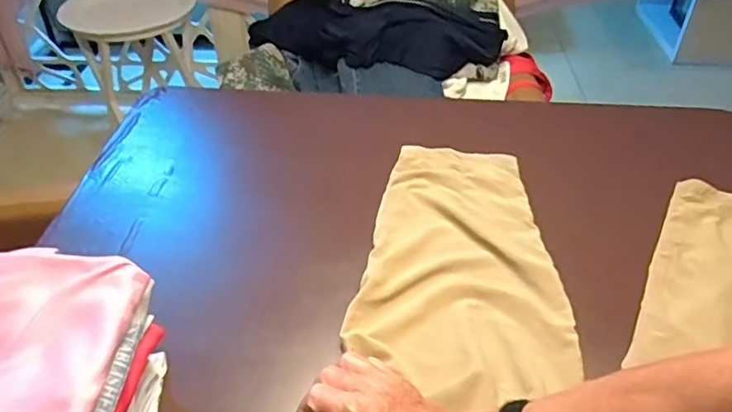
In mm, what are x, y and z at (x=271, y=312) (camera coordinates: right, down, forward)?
(-105, 118, 647)

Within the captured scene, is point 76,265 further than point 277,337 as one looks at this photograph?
No

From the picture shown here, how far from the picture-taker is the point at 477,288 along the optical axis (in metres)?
0.638

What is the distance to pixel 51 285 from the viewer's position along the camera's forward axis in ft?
1.665

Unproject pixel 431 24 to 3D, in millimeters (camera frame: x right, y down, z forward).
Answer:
(142, -390, 1238)

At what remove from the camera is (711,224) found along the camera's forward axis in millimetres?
715

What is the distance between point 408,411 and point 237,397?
17.3 centimetres

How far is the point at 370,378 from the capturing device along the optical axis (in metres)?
0.496

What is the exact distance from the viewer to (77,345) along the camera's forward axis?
452 millimetres

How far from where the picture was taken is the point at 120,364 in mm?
470

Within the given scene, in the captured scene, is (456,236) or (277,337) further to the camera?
(456,236)

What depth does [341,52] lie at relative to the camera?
49.74 inches

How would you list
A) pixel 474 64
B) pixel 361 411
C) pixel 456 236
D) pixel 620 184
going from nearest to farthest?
pixel 361 411, pixel 456 236, pixel 620 184, pixel 474 64

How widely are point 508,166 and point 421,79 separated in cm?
48.9

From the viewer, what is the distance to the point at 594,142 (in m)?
0.949

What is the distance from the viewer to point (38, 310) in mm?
492

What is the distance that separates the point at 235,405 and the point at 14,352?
0.622 ft

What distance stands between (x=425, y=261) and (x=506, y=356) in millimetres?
147

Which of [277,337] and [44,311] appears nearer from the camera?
[44,311]

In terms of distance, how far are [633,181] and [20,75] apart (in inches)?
92.97

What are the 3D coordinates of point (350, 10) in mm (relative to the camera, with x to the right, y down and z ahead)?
(-34, -440, 1297)

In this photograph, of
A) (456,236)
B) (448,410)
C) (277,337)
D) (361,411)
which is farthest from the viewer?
(456,236)

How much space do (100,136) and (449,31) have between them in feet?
5.801
